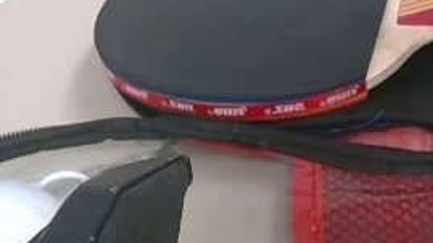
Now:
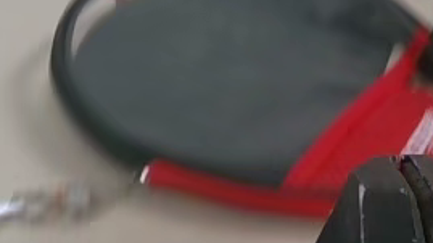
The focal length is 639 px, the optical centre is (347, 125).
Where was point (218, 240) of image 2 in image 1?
[277, 169]
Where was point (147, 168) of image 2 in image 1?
moved
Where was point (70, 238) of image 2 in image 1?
hidden
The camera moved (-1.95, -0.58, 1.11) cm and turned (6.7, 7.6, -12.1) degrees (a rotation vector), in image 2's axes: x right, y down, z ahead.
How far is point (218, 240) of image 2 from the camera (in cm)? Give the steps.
Same point in image 1: (277, 169)
Lens distortion: small
With the camera's turn undone = (277, 169) rotated by (-6.7, -7.6, 12.1) degrees = (172, 221)
Disparity in x = 172 − 218 = -46 px
Pixels from centre = 172 − 347 = -175 px
Depth = (focal length × move right − pixels from centre × move ahead) / disparity = (639 × (-1.95) − (-175) × 1.11) / (-46) = (-1246.05 − (-194.25)) / (-46) = -1051.8 / (-46) = 22.9 cm
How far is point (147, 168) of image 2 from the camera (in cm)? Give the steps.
Same point in image 1: it moved, so can't triangulate
Depth ≈ 24.8 cm
